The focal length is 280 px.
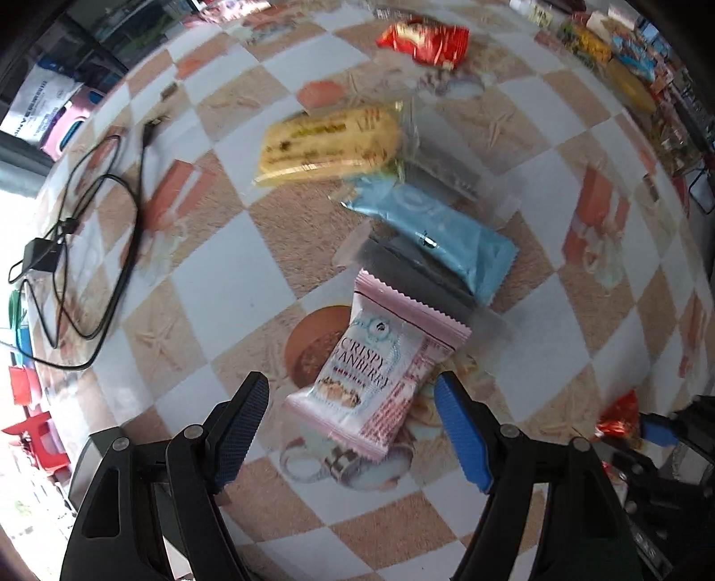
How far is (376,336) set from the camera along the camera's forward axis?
0.381ft

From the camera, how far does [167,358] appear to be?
14.3cm

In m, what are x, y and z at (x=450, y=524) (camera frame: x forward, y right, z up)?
(0.125, 0.063, -0.141)

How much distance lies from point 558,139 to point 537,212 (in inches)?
2.95

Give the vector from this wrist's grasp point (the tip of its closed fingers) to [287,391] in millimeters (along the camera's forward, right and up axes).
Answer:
(6, -34, -11)

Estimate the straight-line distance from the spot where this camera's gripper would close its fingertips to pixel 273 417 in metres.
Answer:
0.050

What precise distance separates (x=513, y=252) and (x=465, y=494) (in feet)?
0.463

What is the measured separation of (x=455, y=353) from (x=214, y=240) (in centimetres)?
14.6

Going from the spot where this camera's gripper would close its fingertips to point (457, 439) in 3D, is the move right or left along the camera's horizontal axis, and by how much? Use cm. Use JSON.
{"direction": "right", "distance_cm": 3.7}

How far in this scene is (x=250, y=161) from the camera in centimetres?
14.2

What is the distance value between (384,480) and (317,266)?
12.3 cm

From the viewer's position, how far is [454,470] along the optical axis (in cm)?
12.7

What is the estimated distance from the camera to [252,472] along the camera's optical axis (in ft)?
0.447

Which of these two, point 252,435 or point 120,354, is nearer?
point 252,435

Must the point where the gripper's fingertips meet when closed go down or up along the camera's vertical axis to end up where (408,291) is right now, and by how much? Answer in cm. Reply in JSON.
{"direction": "up", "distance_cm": 4.1}

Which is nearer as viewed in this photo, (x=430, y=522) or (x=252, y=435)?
(x=252, y=435)

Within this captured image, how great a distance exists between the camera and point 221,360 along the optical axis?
140 mm

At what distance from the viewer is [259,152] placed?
0.142m

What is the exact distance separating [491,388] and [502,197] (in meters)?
0.105

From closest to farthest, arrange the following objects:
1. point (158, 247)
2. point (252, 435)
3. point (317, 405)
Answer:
point (252, 435) → point (317, 405) → point (158, 247)

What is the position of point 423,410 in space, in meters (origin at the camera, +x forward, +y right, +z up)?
(0.130, 0.037, -0.055)

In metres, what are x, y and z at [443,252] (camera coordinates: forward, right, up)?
(0.119, 0.042, 0.023)

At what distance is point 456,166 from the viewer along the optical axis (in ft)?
0.434

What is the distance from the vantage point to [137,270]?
14.8cm

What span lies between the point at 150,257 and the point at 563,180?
28.0 centimetres

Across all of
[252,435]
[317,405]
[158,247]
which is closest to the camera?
[252,435]

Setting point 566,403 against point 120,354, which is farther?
point 120,354
